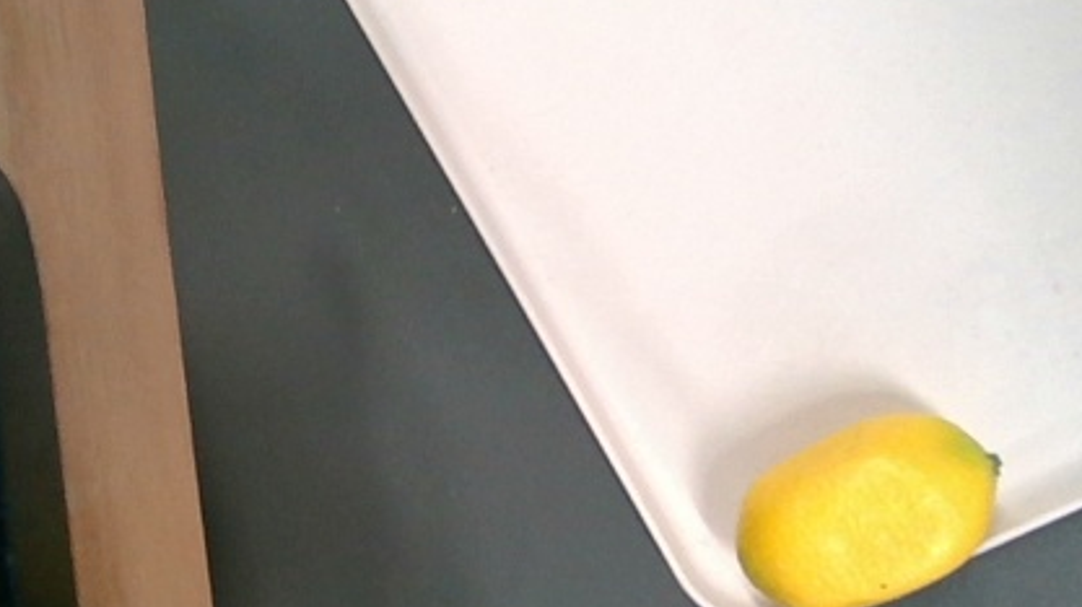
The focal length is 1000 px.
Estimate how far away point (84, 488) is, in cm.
19.8
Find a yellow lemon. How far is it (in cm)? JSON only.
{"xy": [867, 512], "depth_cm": 30.6}
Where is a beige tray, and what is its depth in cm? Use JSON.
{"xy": [740, 16], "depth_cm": 35.1}
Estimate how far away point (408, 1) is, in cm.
38.3
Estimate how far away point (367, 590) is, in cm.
40.0
